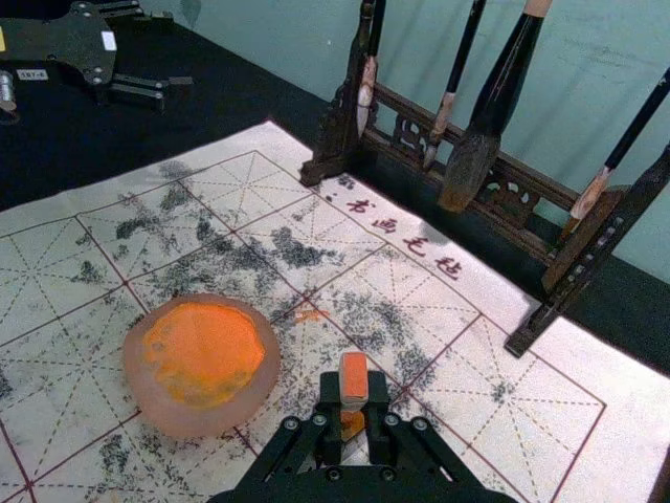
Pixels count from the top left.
Question: What is the distance between the block at (353, 375) and the point at (596, 64), measured point to point? I need it in inches. Roughly is fine. Number only.
Answer: 14

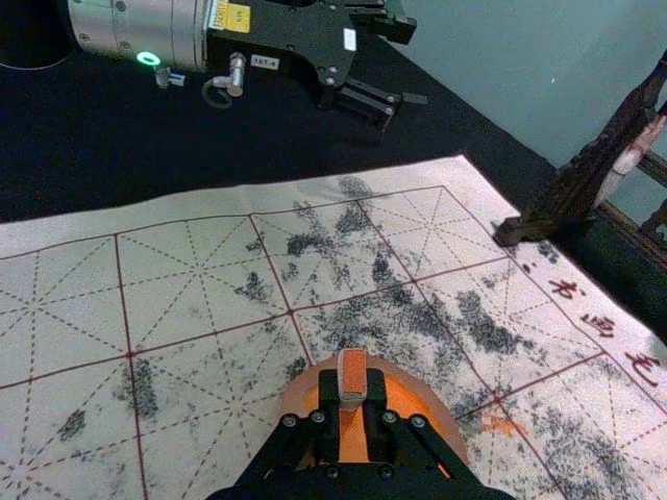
Question: What is the distance between the point at (33, 218) and the block at (352, 374), measured point to point? I need it in inches. Roughly is fine. Number only.
Answer: 11

